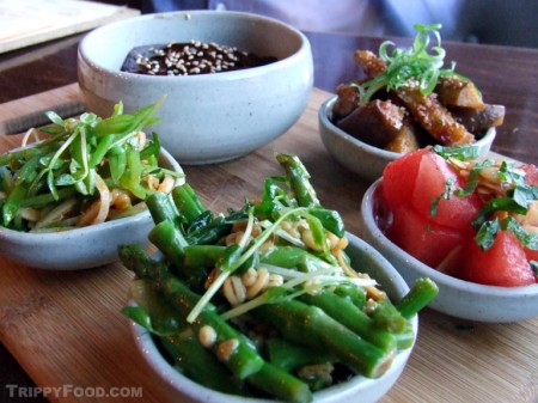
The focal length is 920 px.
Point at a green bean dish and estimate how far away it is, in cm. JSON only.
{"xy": [264, 293], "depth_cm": 29.7}
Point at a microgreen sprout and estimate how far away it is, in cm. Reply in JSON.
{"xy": [410, 65], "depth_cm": 42.9}
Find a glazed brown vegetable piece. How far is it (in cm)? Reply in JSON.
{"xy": [423, 104], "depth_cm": 42.0}
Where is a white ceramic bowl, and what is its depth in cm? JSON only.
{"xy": [202, 97], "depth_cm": 42.5}
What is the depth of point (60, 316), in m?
0.359
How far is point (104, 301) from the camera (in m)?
0.366
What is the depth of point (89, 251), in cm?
36.1
